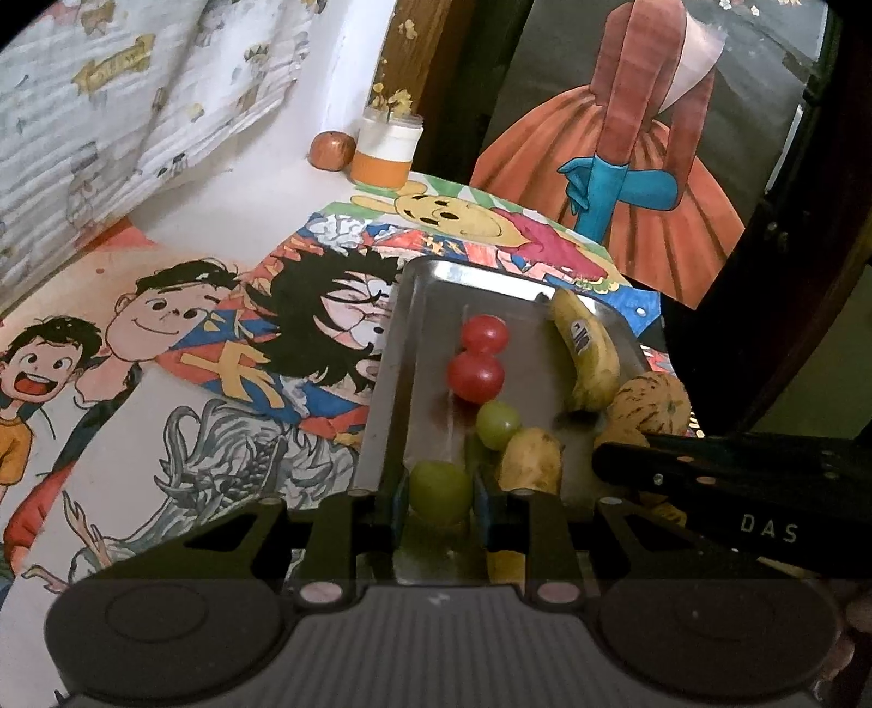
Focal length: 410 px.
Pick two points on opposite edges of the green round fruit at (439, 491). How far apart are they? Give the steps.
Actual span: about 2.6 cm
Endpoints: (438, 528), (441, 461)
Span in the image = sqrt((441 - 438)^2 + (528 - 461)^2) = 67 px
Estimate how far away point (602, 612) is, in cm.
5.1
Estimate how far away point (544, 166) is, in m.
0.709
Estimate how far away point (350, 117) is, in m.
0.523
